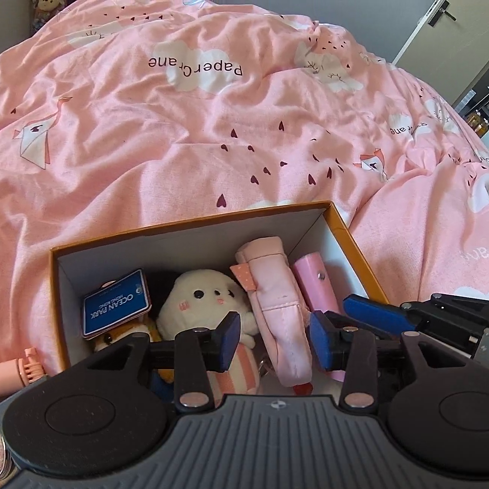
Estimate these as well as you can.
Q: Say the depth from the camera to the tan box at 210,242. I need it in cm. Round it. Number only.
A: 20
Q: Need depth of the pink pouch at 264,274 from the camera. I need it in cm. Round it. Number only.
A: 21
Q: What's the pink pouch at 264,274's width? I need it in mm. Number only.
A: 39
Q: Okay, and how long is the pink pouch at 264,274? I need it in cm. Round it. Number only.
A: 12
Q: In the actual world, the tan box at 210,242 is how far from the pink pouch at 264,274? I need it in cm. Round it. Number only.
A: 5
